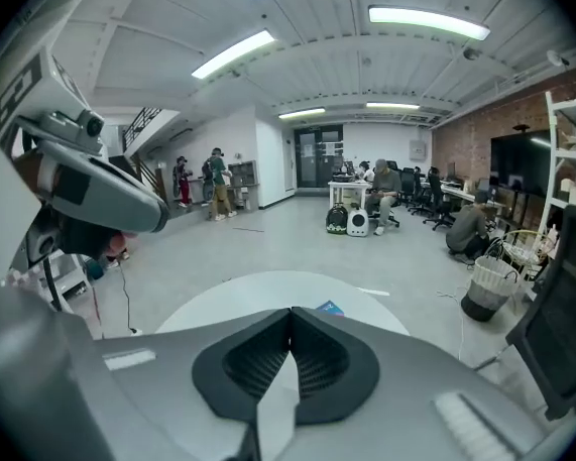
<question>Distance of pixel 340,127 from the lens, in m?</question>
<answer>4.171 metres</answer>
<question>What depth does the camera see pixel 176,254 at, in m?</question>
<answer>1.831 metres</answer>
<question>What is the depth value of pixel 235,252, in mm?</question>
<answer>1841 millimetres</answer>
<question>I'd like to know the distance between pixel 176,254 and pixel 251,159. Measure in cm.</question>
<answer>275.8 centimetres</answer>
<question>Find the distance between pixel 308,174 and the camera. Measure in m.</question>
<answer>5.002 metres</answer>
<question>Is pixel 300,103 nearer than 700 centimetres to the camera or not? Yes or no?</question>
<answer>yes</answer>
